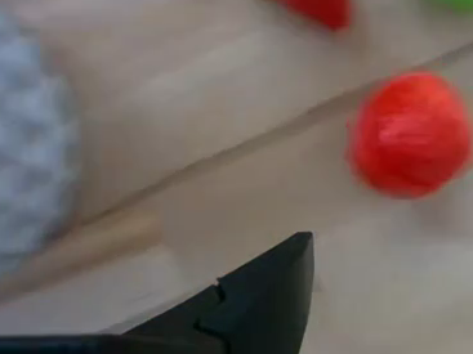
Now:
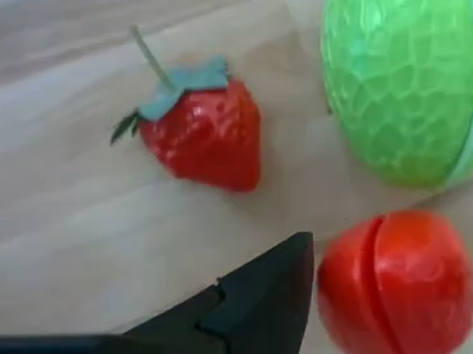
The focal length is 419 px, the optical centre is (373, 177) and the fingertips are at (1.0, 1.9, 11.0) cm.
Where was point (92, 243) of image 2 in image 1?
[217, 79]
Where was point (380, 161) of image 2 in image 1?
out of view
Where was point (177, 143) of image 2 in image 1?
out of view
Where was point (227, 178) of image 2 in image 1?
[326, 10]
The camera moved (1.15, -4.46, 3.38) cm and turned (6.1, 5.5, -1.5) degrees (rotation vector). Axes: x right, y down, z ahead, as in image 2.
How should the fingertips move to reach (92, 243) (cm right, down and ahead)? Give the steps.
In image 1: (217, 79)
Lens distortion: small
With the camera's turn undone = (217, 79) rotated by (-6.1, -5.5, 1.5) degrees = (175, 117)
Disparity in y = 117 − 243 = -126 px
Pixels from centre = 117 − 177 = -60 px
Depth = (focal length × move down − pixels from centre × move ahead) ÷ disparity = (419 × (-4.46) − (-60) × 3.38) ÷ (-126) = (-1868.74 − (-202.8)) ÷ (-126) = -1665.94 ÷ (-126) = 13.2 cm
Right of the camera = (x − centre x) × depth ÷ focal length = (92 − 373) × 13.2 ÷ 419 = -8.9 cm
Down from the camera = (y − centre y) × depth ÷ focal length = (243 − 177) × 13.2 ÷ 419 = 2.1 cm
From the fingertips = (right, down, depth) − fingertips = (-8.9, 2.1, 13.2) − (1.0, 1.9, 11.0) = (-9.9, 0.2, 2.2) cm
Between the fingers? no
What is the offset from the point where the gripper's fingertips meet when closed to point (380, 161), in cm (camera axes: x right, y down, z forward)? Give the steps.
In image 1: out of view, so can't triangulate
Depth by eye ≈ 11.2 cm
Right of the camera = (x − centre x) × depth ÷ focal length = (380 − 373) × 11.2 ÷ 419 = 0.2 cm
Down from the camera = (y − centre y) × depth ÷ focal length = (161 − 177) × 11.2 ÷ 419 = -0.4 cm
From the fingertips = (right, down, depth) − fingertips = (0.2, -0.4, 11.2) − (1.0, 1.9, 11.0) = (-0.8, -2.3, 0.2) cm
Between the fingers? no
